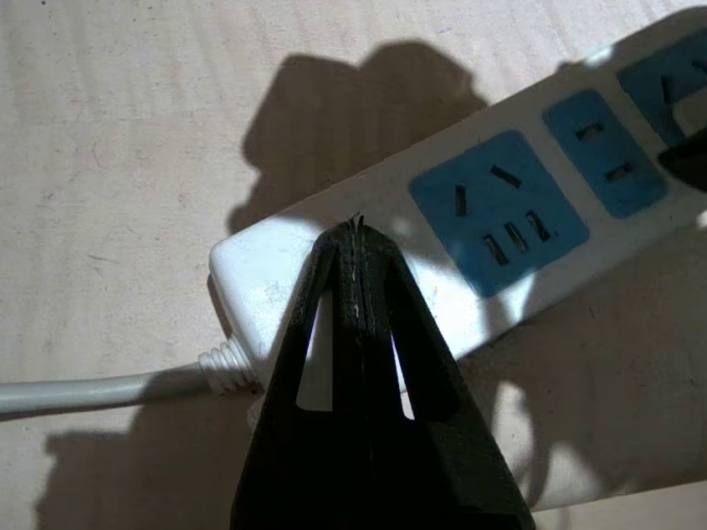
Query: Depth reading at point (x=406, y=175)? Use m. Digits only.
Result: 0.135
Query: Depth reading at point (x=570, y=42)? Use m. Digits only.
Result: 0.187
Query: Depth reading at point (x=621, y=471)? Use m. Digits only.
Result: 0.165
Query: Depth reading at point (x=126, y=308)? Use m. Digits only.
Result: 0.142
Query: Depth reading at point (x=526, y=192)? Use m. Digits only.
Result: 0.137
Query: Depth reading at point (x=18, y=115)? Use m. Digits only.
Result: 0.144
